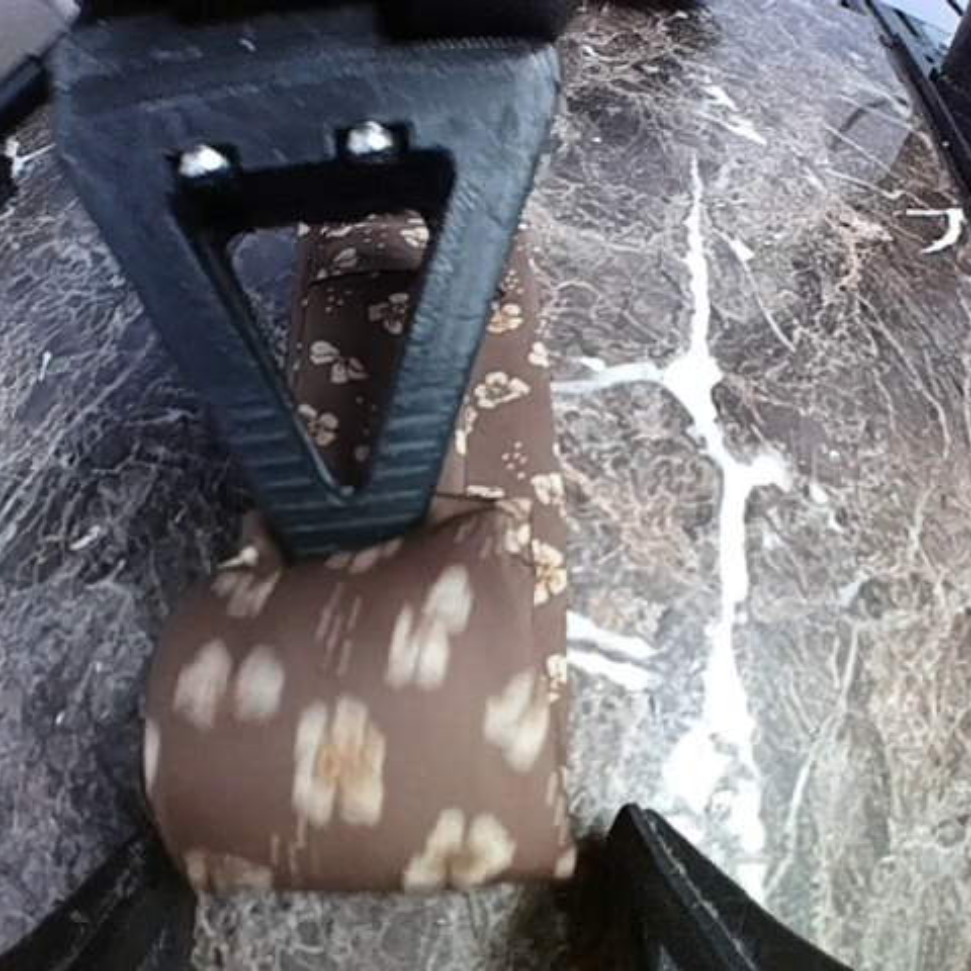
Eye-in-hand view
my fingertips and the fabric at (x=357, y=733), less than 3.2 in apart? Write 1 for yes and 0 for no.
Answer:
1
